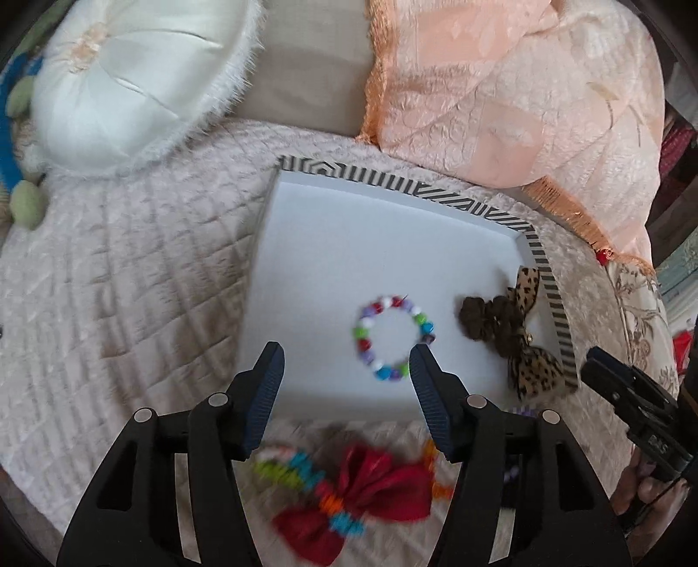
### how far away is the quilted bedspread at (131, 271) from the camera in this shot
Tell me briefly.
Approximately 18.3 centimeters.

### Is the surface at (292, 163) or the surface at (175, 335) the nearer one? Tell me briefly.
The surface at (175, 335), it seems.

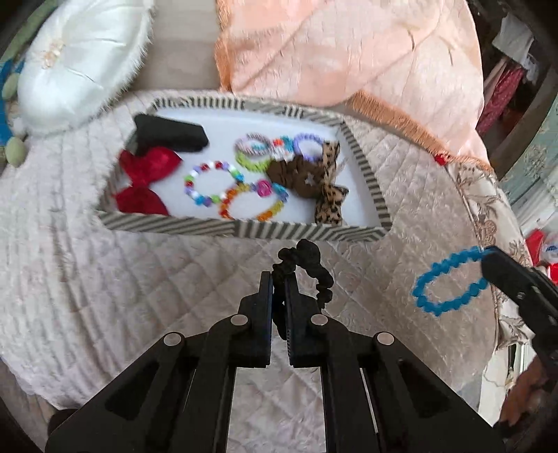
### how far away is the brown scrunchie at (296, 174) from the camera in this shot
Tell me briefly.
Approximately 25.4 centimeters.

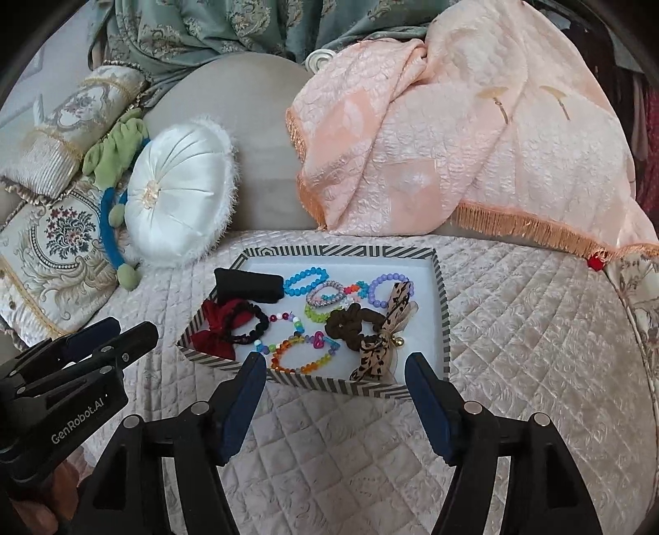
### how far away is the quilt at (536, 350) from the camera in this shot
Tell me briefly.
Approximately 23.9 centimeters.

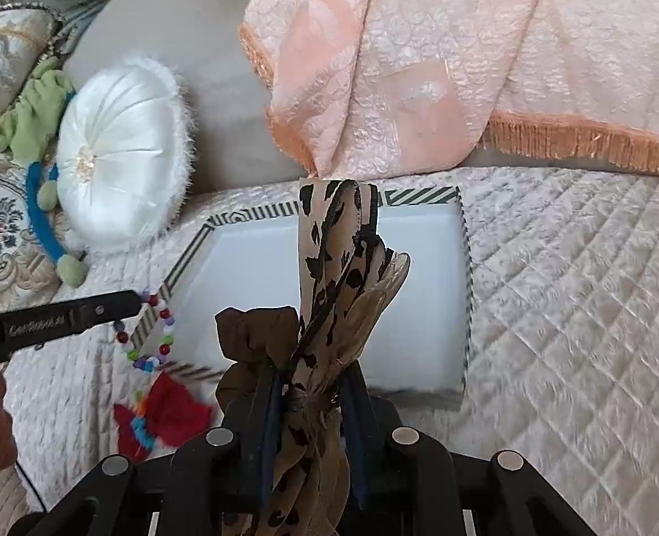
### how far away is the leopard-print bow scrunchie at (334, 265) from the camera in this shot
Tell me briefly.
Approximately 10.7 centimeters.

